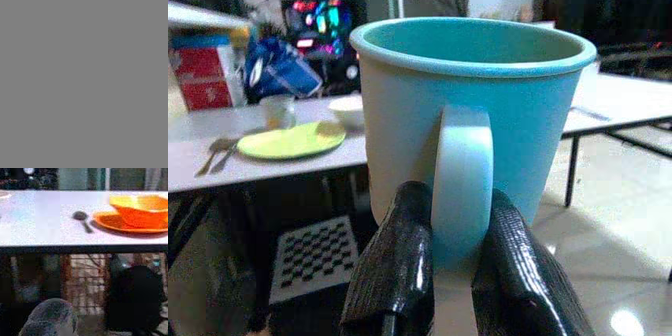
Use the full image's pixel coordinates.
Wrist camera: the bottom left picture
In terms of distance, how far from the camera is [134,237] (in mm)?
691

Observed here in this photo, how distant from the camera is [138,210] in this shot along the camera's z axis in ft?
2.281

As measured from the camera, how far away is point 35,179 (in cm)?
145.0

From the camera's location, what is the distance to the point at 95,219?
780 millimetres

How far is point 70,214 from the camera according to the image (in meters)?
0.866

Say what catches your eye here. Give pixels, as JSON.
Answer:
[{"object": "backpack", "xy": [134, 301]}]

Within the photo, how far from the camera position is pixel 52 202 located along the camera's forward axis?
1006mm

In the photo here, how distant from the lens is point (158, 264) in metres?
1.448
